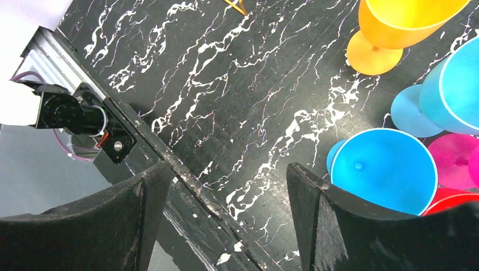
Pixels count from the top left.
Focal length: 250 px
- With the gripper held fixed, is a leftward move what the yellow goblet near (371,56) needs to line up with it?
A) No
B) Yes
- B)
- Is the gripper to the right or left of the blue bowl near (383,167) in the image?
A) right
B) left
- B)
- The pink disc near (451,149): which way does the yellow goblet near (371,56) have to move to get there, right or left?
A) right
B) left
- A)
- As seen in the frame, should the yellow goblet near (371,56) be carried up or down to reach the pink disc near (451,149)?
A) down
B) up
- A)
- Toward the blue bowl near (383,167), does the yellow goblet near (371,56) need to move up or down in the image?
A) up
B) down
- B)
